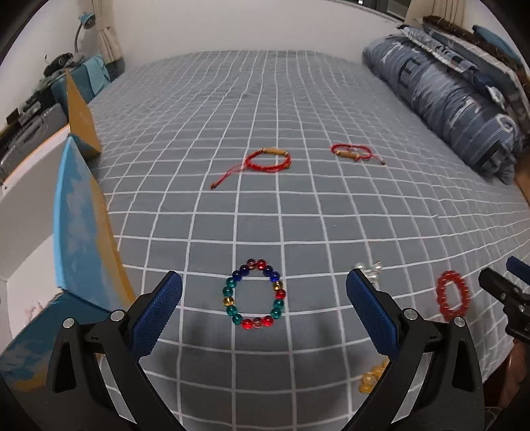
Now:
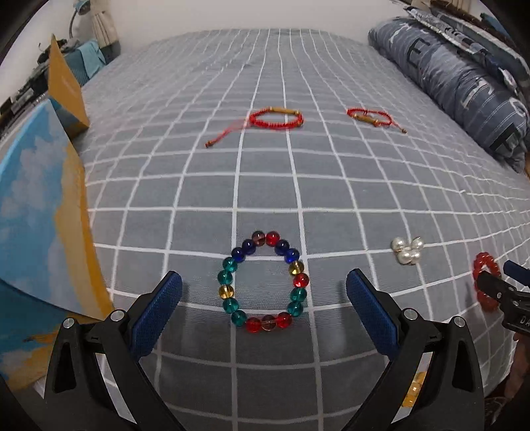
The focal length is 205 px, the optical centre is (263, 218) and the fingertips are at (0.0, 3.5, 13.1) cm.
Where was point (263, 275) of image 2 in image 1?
[254, 290]
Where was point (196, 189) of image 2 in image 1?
[205, 225]
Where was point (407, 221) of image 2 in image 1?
[370, 248]
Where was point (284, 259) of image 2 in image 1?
[269, 279]
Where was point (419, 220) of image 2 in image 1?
[382, 247]
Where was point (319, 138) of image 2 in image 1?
[303, 178]
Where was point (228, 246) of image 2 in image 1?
[230, 269]
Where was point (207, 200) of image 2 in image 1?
[213, 235]
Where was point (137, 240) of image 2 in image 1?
[160, 263]
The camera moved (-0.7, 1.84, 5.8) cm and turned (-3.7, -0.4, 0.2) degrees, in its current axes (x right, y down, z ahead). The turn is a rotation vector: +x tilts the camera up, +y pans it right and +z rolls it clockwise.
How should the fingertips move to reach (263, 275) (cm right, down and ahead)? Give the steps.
In image 1: (254, 290)
Lens distortion: small
With the camera's turn undone = (254, 290) rotated by (3.7, 0.4, -0.2) degrees = (256, 275)
Parallax in x = 256 - 263 = -7 px, too small to triangulate
Depth by eye ≈ 13.1 cm
Right of the camera ≈ 0.0 cm
Down from the camera ≈ 3.8 cm
Offset = (right, down, depth) - fingertips = (0.0, 3.8, 13.1) - (0.0, 3.5, 13.1) = (0.0, 0.3, 0.0) cm
Would closing now pinch that exact spot? yes
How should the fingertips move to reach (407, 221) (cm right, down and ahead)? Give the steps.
In image 1: (370, 248)
Lens distortion: too large to triangulate
Depth by eye ≈ 15.5 cm
Right of the camera ≈ 13.3 cm
Down from the camera ≈ 0.3 cm
Offset = (right, down, depth) - fingertips = (13.3, 0.3, 15.5) - (0.0, 3.5, 13.1) = (13.3, -3.2, 2.4) cm
Would closing now pinch that exact spot? no
